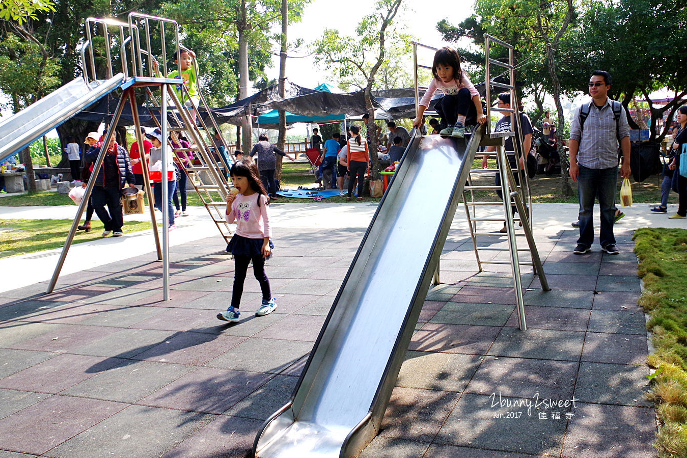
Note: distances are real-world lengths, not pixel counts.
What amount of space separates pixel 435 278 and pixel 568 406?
9.33 ft

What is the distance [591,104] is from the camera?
630 centimetres

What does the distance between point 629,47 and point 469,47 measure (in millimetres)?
14619

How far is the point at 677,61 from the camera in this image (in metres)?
14.3

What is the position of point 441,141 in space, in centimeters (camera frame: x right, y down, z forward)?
(85, -75, 480)

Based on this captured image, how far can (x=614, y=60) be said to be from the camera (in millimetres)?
14720

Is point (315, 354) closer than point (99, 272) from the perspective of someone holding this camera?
Yes

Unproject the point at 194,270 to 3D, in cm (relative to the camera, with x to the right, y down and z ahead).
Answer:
(-192, 54, 721)

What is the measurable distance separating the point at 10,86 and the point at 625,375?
2013 centimetres

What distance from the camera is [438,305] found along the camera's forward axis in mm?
5102

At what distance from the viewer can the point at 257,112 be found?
17750mm

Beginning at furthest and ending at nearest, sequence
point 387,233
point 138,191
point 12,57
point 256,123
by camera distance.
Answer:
point 256,123
point 12,57
point 138,191
point 387,233

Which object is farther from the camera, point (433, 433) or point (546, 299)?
point (546, 299)

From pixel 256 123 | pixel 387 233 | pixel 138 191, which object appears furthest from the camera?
pixel 256 123

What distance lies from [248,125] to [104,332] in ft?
52.6

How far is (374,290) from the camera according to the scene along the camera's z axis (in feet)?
11.9

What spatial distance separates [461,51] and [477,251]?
2302 centimetres

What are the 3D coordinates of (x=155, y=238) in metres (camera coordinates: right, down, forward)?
(-2.60, 0.13, 7.77)

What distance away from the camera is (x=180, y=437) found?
120 inches

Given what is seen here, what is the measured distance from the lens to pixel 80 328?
514cm

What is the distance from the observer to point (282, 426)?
9.69 ft

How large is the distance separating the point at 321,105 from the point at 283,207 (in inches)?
183

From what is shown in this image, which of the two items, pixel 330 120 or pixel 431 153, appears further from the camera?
pixel 330 120
